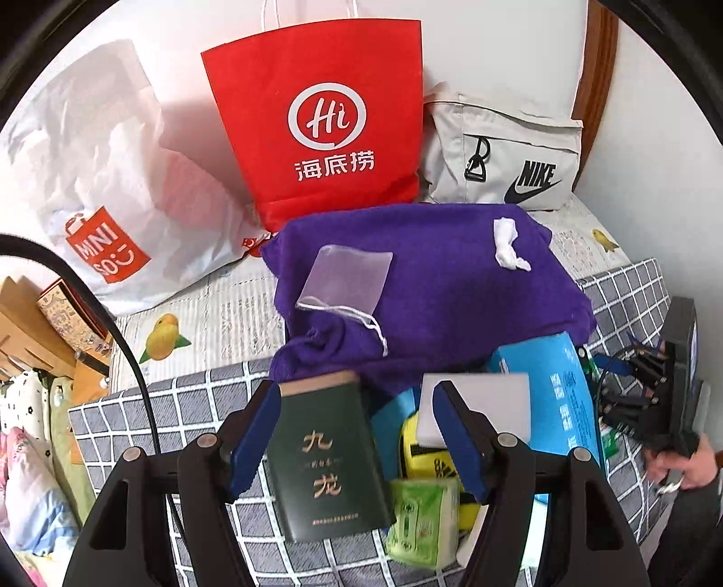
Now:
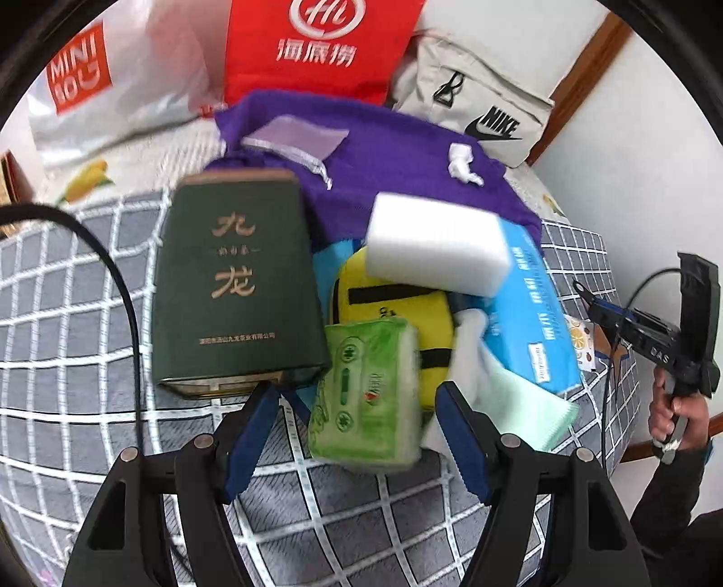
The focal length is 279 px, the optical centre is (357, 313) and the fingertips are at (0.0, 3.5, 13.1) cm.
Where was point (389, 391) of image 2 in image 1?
[434, 530]
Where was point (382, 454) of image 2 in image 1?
[429, 563]
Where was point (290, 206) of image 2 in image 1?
[353, 410]
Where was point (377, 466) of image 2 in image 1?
[427, 567]
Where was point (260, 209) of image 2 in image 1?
[332, 422]
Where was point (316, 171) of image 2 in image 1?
[371, 327]
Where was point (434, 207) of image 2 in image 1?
[471, 381]
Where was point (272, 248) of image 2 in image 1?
[346, 454]
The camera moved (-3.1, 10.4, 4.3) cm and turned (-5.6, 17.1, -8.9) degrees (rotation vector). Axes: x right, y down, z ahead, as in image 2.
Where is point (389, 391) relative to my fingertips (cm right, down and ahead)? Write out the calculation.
Same point in image 1: (434, 530)
Lens distortion: too large to triangulate
Depth ≈ 12.2 cm
Right of the camera = (x − centre x) × depth / focal length = (389 − 357) × 12.2 / 279 = 1.4 cm
Down from the camera = (y − centre y) × depth / focal length = (391 − 313) × 12.2 / 279 = 3.4 cm
From the fingertips = (right, down, depth) − fingertips = (1.4, 3.4, 12.2) − (0.0, 3.5, 13.1) = (1.4, -0.1, -0.9) cm
Between the fingers? yes
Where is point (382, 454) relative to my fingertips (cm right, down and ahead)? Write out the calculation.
Same point in image 1: (429, 563)
Lens distortion: too large to triangulate
Depth ≈ 11.5 cm
Right of the camera ≈ 1.2 cm
Down from the camera ≈ 6.4 cm
From the fingertips = (right, down, depth) − fingertips = (1.2, 6.4, 11.5) − (0.0, 3.5, 13.1) = (1.2, 2.9, -1.6) cm
Between the fingers? no
